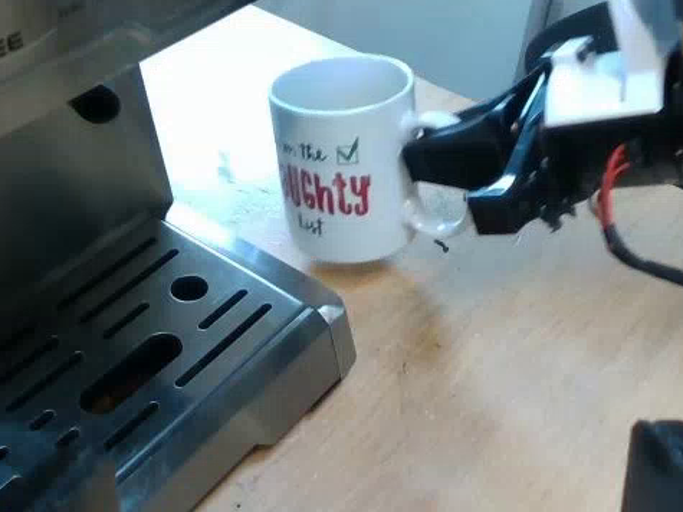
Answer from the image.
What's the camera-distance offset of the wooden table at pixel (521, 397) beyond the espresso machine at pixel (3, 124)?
0.23 metres
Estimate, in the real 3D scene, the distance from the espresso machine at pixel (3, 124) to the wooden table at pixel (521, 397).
0.32 metres
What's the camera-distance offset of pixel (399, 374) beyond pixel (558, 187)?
0.08 metres
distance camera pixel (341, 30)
1.49 metres
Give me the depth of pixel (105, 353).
0.40 metres
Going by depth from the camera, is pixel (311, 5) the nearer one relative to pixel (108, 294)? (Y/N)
N
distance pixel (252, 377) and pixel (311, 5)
1.19 metres
